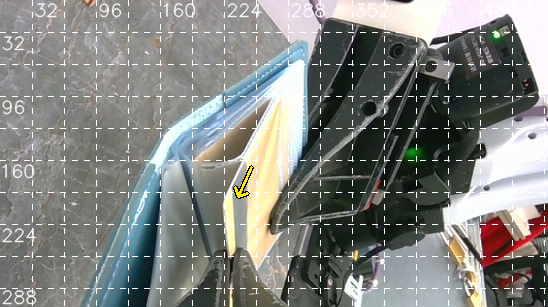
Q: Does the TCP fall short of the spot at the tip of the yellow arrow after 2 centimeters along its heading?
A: No.
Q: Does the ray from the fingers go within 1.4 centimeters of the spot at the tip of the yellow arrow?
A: No.
